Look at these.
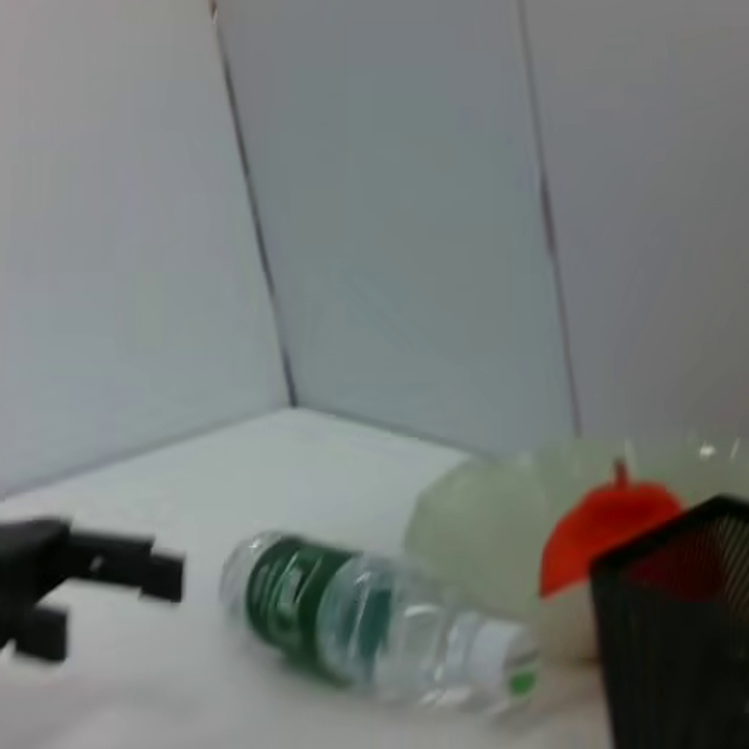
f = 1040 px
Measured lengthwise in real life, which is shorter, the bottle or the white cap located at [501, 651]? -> The white cap
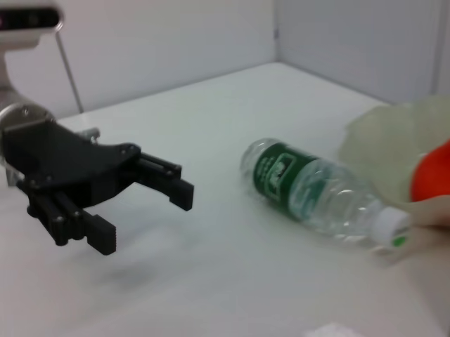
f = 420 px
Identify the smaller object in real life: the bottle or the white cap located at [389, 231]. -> The white cap
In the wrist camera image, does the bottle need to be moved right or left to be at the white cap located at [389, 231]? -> Right
